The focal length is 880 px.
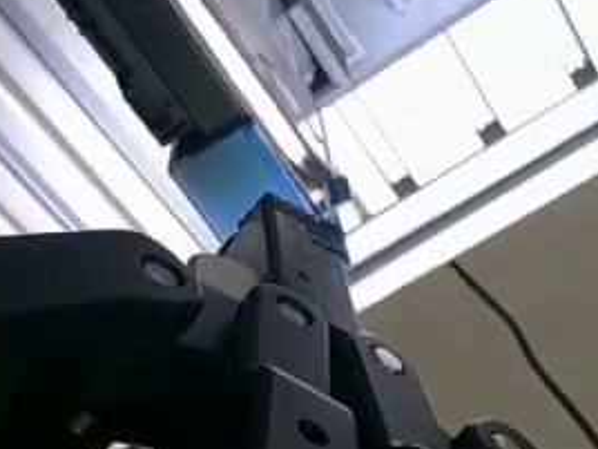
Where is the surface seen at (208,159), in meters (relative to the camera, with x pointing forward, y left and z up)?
(0.178, 0.018, 0.013)

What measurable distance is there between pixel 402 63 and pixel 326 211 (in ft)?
0.515

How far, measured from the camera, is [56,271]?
95mm

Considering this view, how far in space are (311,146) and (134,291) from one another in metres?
0.099

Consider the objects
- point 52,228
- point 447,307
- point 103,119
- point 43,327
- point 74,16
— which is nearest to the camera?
point 43,327

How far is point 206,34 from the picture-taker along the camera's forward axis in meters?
0.173

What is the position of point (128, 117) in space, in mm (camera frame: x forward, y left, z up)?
(340, 66, 41)

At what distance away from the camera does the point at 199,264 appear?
12.4 centimetres

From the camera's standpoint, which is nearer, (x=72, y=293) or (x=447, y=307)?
(x=72, y=293)

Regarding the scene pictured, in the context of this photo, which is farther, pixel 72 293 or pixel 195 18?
pixel 195 18

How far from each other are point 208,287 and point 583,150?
0.882 ft

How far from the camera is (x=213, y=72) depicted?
0.571 ft

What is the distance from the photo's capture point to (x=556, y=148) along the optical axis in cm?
35.9

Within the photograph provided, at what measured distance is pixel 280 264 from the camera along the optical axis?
133 mm

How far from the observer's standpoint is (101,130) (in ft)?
1.122

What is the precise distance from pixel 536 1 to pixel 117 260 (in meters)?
0.262

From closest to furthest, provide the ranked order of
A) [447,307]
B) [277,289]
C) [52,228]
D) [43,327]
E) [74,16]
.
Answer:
[43,327] < [277,289] < [74,16] < [52,228] < [447,307]

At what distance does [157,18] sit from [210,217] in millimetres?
41

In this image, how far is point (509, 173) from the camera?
1.192 feet

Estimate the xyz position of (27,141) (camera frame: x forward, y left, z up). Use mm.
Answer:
(342, 106, 32)

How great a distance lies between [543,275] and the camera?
1.242 m

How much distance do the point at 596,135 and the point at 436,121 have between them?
6.4 cm
